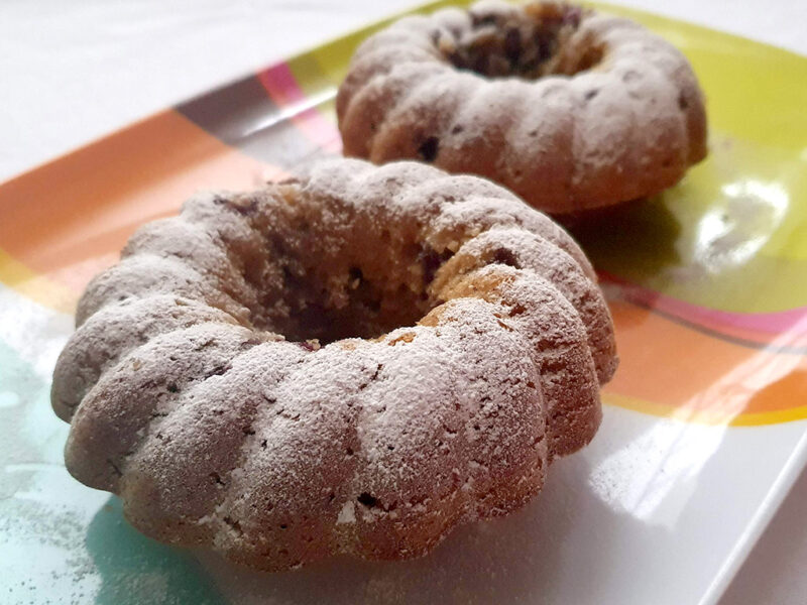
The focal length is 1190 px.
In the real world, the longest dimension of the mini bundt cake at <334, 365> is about 103 mm.
